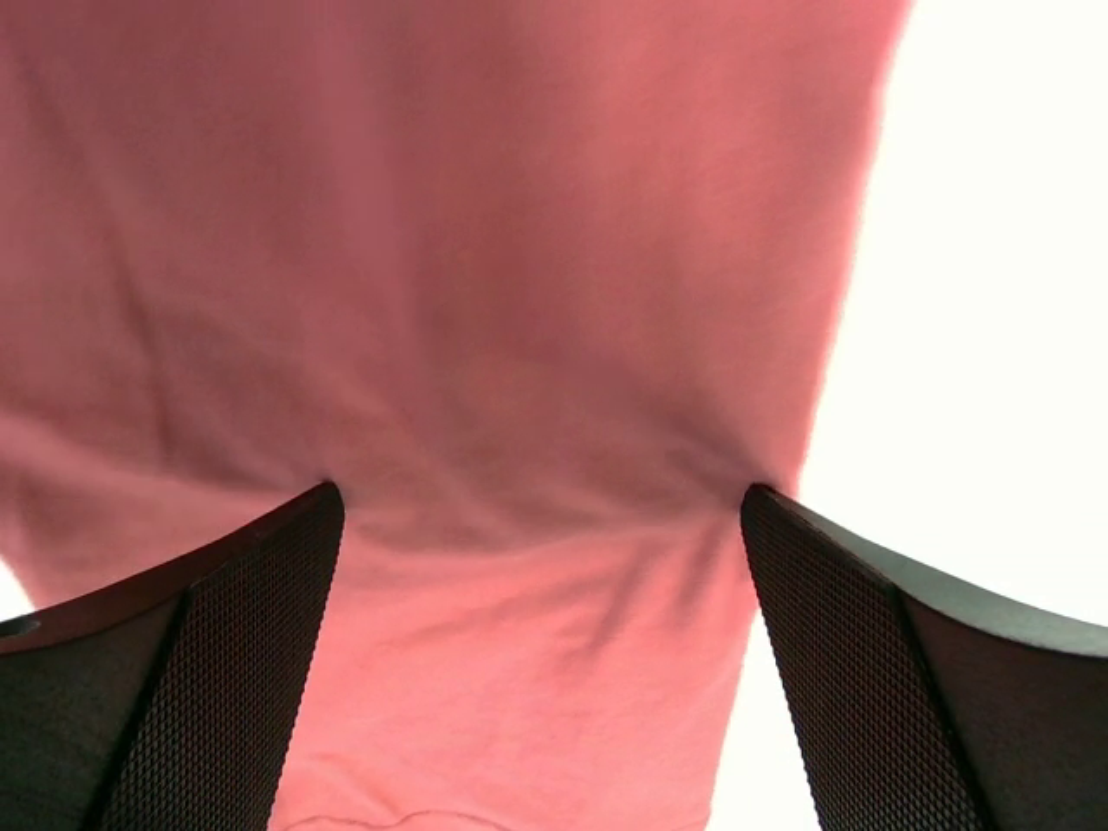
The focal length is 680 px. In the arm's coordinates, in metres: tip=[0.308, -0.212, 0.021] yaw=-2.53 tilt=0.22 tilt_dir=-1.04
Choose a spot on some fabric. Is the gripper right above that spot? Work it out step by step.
Fabric: at (497, 267)
Where the gripper would land: (540, 487)
Offset right in the picture ≈ -0.007 m
Offset up in the picture ≈ 0.053 m
Picture right, in the arm's axes = (cos(yaw), sin(yaw)) = (cos(-2.53), sin(-2.53)) = (-0.819, -0.574)
Picture up, in the arm's axes = (-sin(yaw), cos(yaw)) = (0.574, -0.819)
Move = offset right × picture right + offset up × picture up = -0.007 × (-0.819, -0.574) + 0.053 × (0.574, -0.819) = (0.036, -0.039) m
Target = tip + move = (0.308, -0.212) + (0.036, -0.039) = (0.344, -0.251) m
Length of the move = √(0.036² + (-0.039)²) = 0.053 m
Lined up (within 0.02 m)? 0.053 ≥ 0.02, so no
